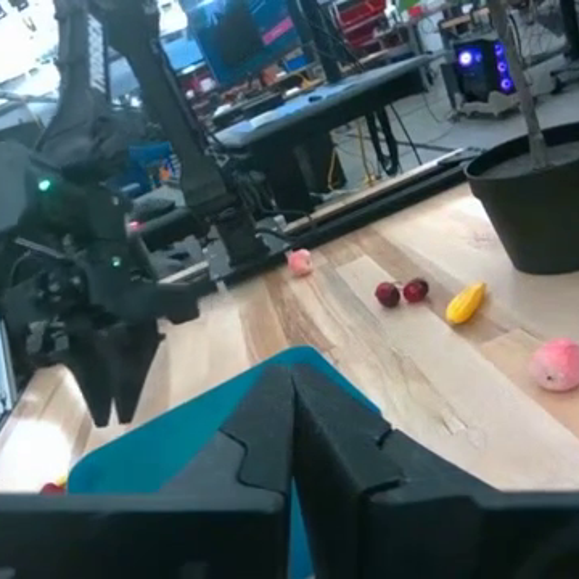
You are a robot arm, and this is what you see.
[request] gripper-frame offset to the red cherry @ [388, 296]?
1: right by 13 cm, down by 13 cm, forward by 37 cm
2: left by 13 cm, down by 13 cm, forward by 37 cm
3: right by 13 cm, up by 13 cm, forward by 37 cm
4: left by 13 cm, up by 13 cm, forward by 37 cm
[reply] 1
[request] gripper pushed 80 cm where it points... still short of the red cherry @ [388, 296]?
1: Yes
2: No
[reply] 2
